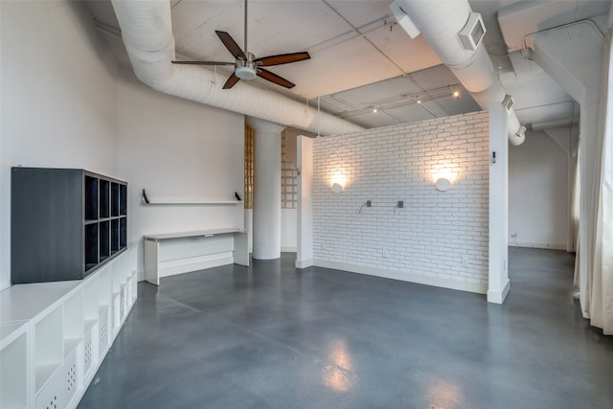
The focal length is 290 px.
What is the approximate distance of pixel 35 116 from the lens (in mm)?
2361

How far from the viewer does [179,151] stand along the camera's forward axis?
18.9 feet

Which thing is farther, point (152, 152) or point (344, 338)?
point (152, 152)

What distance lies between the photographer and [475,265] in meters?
4.54

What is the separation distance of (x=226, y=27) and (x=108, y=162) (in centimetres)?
268

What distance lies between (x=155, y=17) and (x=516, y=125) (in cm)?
714

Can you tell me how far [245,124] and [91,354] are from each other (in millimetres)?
6285

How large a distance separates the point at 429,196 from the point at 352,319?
2.61 metres

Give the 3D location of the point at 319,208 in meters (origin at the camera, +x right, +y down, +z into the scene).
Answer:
(0.28, 0.08, 6.43)

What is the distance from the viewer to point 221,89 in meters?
4.80

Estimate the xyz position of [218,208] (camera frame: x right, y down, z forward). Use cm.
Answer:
(-193, 8, 648)

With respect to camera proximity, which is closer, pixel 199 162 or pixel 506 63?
pixel 506 63

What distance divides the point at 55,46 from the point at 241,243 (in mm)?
4570

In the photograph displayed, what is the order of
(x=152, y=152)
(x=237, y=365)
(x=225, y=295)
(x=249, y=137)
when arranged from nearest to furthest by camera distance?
(x=237, y=365) → (x=225, y=295) → (x=152, y=152) → (x=249, y=137)

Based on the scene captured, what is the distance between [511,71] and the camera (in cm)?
519

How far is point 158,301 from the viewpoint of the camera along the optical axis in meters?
4.11

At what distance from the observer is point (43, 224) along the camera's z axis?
2070mm

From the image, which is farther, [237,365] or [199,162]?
[199,162]

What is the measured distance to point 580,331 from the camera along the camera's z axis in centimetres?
317

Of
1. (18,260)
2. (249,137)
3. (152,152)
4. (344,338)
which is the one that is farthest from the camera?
(249,137)

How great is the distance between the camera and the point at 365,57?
15.6 ft

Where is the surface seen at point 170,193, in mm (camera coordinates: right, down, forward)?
(-2607, -221, 5652)

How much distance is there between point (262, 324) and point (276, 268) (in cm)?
285
